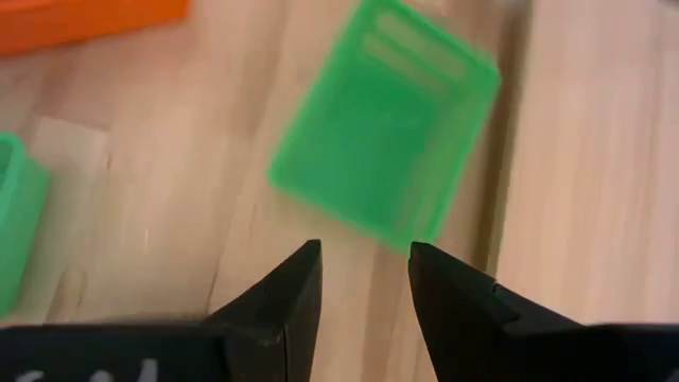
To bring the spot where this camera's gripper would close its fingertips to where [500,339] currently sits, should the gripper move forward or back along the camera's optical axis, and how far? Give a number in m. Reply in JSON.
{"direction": "back", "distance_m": 0.050}

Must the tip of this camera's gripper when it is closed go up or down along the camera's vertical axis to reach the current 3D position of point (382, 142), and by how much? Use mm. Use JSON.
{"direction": "up", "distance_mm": 60}

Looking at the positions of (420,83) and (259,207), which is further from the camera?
(420,83)

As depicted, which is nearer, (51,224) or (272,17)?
(51,224)

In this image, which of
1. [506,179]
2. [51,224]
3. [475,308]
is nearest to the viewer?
[475,308]

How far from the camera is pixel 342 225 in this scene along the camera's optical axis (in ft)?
0.880

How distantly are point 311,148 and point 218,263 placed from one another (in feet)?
0.357

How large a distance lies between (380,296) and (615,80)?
273 mm

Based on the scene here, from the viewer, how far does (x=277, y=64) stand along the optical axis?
0.266 m

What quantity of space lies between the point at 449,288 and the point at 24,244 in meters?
0.245

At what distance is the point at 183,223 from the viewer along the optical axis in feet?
0.787

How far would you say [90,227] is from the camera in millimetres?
226

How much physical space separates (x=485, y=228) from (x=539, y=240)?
0.046 metres

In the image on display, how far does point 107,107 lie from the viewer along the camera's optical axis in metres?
0.234

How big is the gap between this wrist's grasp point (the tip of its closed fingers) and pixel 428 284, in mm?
25

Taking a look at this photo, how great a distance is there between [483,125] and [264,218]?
0.207 metres

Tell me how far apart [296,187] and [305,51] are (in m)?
0.108

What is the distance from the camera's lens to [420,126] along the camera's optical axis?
0.293 meters

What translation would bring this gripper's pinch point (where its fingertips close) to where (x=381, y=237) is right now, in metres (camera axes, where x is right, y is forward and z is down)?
(0.024, 0.166, 0.016)

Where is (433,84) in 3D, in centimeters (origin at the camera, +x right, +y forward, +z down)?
(8.3, 29.9, -9.4)

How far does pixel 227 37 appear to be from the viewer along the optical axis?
0.849ft

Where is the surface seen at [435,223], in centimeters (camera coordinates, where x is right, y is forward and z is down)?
(8.1, 28.7, 2.5)

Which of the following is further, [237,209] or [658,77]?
[658,77]

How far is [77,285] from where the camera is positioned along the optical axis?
221 millimetres

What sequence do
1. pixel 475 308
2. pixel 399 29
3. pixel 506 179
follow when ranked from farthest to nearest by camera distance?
1. pixel 399 29
2. pixel 506 179
3. pixel 475 308

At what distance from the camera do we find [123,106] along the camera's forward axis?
237 mm

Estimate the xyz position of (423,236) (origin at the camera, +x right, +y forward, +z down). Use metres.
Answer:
(0.070, 0.284, 0.035)
